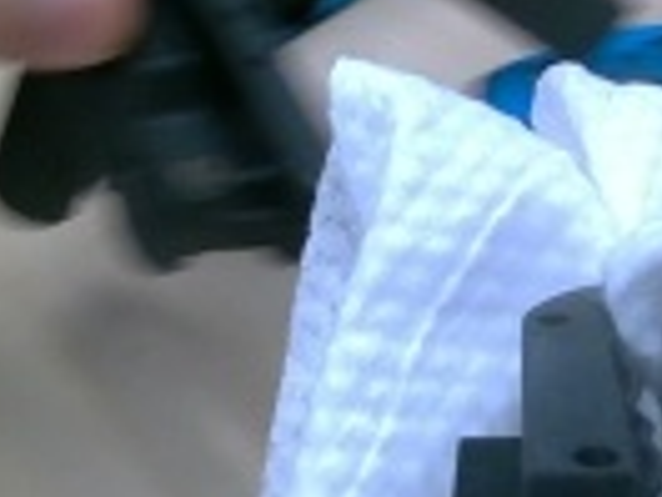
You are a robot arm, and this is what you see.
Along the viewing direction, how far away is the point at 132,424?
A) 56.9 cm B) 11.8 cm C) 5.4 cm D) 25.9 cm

D

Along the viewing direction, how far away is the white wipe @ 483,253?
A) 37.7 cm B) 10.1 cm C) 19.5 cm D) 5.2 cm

B

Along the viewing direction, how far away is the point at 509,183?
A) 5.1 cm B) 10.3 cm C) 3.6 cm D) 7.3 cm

B

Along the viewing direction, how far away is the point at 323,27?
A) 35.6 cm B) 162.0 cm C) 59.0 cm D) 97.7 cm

A

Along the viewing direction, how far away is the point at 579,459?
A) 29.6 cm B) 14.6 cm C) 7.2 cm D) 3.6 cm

C

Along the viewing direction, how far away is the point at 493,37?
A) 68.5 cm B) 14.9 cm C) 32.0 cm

C

